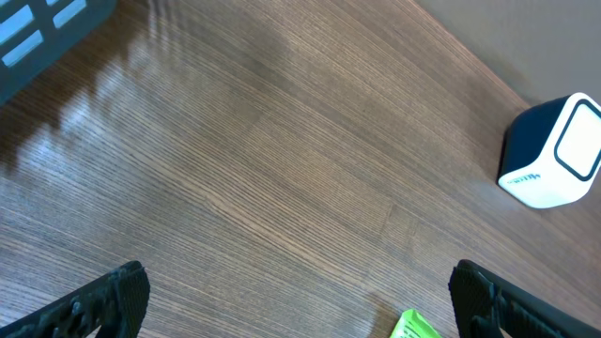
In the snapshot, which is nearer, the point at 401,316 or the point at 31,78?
the point at 31,78

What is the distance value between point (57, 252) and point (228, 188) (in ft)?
0.400

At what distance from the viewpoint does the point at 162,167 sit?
239mm

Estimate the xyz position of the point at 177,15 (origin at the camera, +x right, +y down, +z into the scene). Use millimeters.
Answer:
(-113, -140, 274)

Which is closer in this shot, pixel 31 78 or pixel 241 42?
pixel 31 78

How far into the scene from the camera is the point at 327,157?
0.302 metres

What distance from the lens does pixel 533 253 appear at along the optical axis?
0.394 m

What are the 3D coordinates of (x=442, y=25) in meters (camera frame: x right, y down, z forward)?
(0.202, -0.205, 0.430)

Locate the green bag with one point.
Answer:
(413, 326)

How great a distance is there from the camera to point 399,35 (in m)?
0.389

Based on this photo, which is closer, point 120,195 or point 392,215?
point 120,195

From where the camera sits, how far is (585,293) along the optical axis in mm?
417

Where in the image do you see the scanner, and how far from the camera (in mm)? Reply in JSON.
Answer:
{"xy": [553, 150], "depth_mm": 348}

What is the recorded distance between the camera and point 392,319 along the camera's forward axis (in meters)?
0.289

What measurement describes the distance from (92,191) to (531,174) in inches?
17.60

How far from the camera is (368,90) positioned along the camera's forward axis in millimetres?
345

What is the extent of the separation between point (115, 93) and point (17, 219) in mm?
108

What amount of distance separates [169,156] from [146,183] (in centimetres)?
2.8

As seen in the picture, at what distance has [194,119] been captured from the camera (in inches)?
10.17
